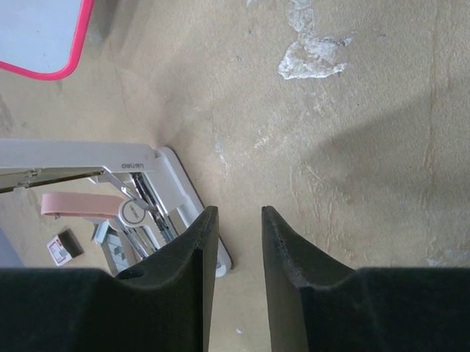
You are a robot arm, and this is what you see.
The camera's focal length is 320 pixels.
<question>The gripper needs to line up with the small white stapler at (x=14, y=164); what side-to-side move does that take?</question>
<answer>11.2 centimeters to the left</answer>
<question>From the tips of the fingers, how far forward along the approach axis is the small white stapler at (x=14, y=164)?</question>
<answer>About 2.4 centimeters</answer>
